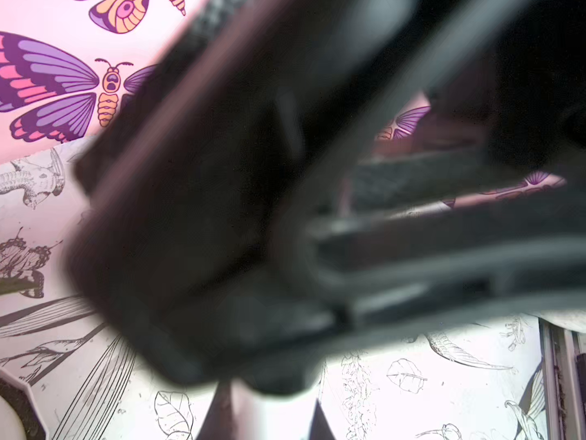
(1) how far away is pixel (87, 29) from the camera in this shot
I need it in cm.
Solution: 34.5 centimetres
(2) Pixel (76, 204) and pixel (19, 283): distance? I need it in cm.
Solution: 27.4 centimetres
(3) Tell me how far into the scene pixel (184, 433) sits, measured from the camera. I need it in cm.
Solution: 23.3 centimetres
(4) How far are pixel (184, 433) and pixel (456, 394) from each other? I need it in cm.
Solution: 29.7 centimetres
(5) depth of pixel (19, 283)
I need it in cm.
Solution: 11.2 centimetres
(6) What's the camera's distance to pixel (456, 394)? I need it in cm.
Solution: 34.2 centimetres
